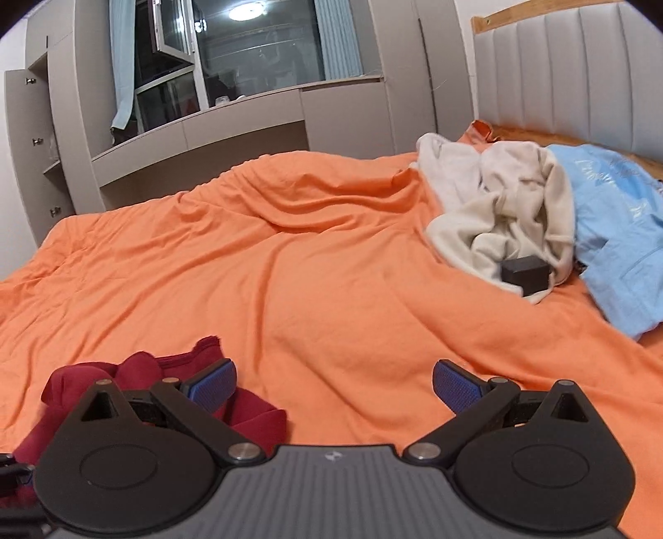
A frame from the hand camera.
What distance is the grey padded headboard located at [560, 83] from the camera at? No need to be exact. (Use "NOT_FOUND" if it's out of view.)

58 centimeters

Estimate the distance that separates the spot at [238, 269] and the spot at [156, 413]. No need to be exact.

50 centimeters

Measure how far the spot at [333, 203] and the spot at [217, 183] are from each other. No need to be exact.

38 centimeters

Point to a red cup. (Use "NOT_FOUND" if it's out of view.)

NOT_FOUND

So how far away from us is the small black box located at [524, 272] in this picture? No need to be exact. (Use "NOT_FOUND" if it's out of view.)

35 centimeters

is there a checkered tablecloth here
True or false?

false

